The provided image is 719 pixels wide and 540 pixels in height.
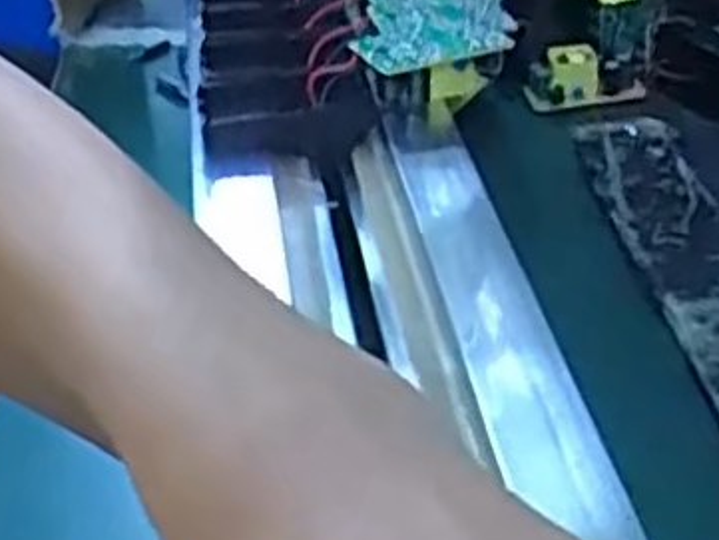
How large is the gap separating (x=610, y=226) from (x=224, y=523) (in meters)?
0.41

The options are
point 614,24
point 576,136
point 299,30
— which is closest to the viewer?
point 299,30

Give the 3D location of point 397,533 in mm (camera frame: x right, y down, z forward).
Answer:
(6, 39, 197)

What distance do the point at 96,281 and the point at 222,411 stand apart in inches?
1.80

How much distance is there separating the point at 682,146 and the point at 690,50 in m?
0.10

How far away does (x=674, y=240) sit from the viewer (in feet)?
1.89

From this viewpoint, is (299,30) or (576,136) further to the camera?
(576,136)

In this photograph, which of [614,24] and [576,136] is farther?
[614,24]

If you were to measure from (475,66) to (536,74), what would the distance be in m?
0.17

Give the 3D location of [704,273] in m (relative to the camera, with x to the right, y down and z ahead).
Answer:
(0.149, 0.002, 0.555)

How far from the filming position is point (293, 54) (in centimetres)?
59.1

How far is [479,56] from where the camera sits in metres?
0.55

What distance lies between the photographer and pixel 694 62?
72.1 cm

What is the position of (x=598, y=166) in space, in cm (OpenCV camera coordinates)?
(12.1, -5.2, 64.9)

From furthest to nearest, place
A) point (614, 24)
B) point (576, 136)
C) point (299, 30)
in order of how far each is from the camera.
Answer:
point (614, 24), point (576, 136), point (299, 30)

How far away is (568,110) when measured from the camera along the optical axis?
714 millimetres

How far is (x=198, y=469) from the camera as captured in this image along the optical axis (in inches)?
8.61

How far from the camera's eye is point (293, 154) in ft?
1.77

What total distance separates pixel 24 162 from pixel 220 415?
99 millimetres

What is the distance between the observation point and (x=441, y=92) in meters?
0.56

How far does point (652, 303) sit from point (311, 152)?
155 mm

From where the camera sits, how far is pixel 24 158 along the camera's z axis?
292mm
